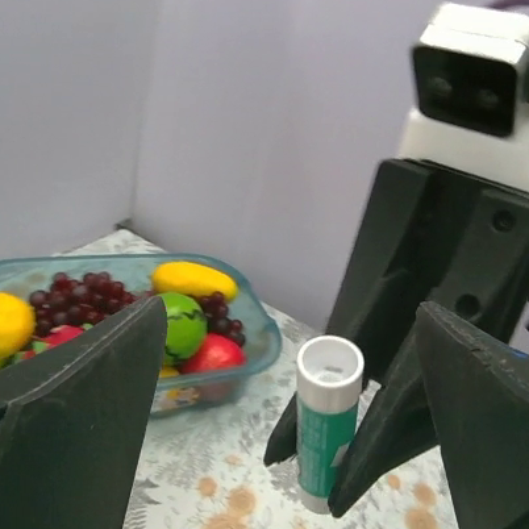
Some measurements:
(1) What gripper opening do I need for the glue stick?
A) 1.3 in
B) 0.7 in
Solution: B
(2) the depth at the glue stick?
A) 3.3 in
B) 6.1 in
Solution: B
